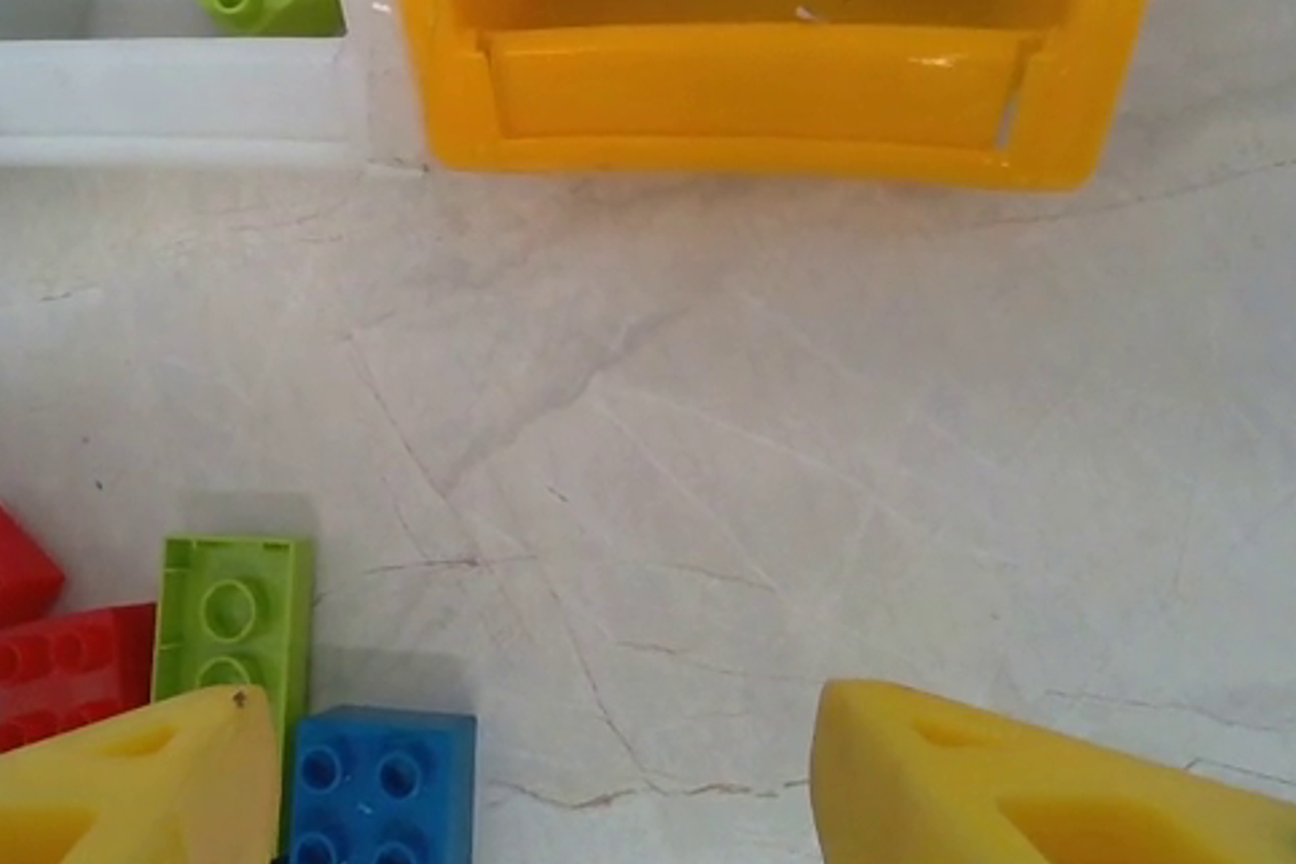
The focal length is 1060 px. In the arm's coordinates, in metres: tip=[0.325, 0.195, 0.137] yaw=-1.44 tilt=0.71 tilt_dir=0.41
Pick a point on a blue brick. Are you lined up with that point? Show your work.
Blue brick: at (382, 803)
Going straight down, the gripper lands at: (682, 646)
Gap right in the picture ≈ -0.056 m
Gap up in the picture ≈ -0.029 m
Picture right, in the arm's axes = (cos(yaw), sin(yaw)) = (cos(-1.44), sin(-1.44)) = (0.130, -0.991)
Picture up, in the arm's axes = (-sin(yaw), cos(yaw)) = (0.991, 0.130)
Move = gap right · picture right + gap up · picture up = -0.056 · (0.130, -0.991) + (-0.029) · (0.991, 0.130) = (-0.036, 0.052) m
Goal = tip + move = (0.325, 0.195) + (-0.036, 0.052) = (0.289, 0.247) m
Length of the move = √((-0.036)² + 0.052²) = 0.063 m
Lined up (within 0.02 m)? 0.063 ≥ 0.02, so no
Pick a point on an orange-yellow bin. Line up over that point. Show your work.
Orange-yellow bin: at (779, 87)
Going straight down, the gripper lands at: (682, 646)
Gap right in the picture ≈ 0.025 m
Gap up in the picture ≈ 0.096 m
Picture right, in the arm's axes = (cos(yaw), sin(yaw)) = (cos(-1.44), sin(-1.44)) = (0.130, -0.991)
Picture up, in the arm's axes = (-sin(yaw), cos(yaw)) = (0.991, 0.130)
Move = gap right · picture right + gap up · picture up = 0.025 · (0.130, -0.991) + 0.096 · (0.991, 0.130) = (0.098, -0.012) m
Goal = tip + move = (0.325, 0.195) + (0.098, -0.012) = (0.423, 0.183) m
Length of the move = √(0.098² + (-0.012)²) = 0.099 m
Lined up before the move (within 0.02 m)? 0.099 ≥ 0.02, so no
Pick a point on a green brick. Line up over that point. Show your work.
Green brick: at (234, 621)
Going straight down, the gripper lands at: (682, 646)
Gap right in the picture ≈ -0.094 m
Gap up in the picture ≈ 0.004 m
Picture right, in the arm's axes = (cos(yaw), sin(yaw)) = (cos(-1.44), sin(-1.44)) = (0.130, -0.991)
Picture up, in the arm's axes = (-sin(yaw), cos(yaw)) = (0.991, 0.130)
Move = gap right · picture right + gap up · picture up = -0.094 · (0.130, -0.991) + 0.004 · (0.991, 0.130) = (-0.008, 0.094) m
Goal = tip + move = (0.325, 0.195) + (-0.008, 0.094) = (0.317, 0.289) m
Length of the move = √((-0.008)² + 0.094²) = 0.094 m
Lined up before the move (within 0.02 m)? 0.094 ≥ 0.02, so no
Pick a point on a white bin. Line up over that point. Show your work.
White bin: at (81, 95)
Going straight down, the gripper lands at: (682, 646)
Gap right in the picture ≈ -0.116 m
Gap up in the picture ≈ 0.112 m
Picture right, in the arm's axes = (cos(yaw), sin(yaw)) = (cos(-1.44), sin(-1.44)) = (0.130, -0.991)
Picture up, in the arm's axes = (-sin(yaw), cos(yaw)) = (0.991, 0.130)
Move = gap right · picture right + gap up · picture up = -0.116 · (0.130, -0.991) + 0.112 · (0.991, 0.130) = (0.096, 0.130) m
Goal = tip + move = (0.325, 0.195) + (0.096, 0.130) = (0.421, 0.325) m
Length of the move = √(0.096² + 0.130²) = 0.162 m
Lined up before the move (within 0.02 m)? 0.162 ≥ 0.02, so no
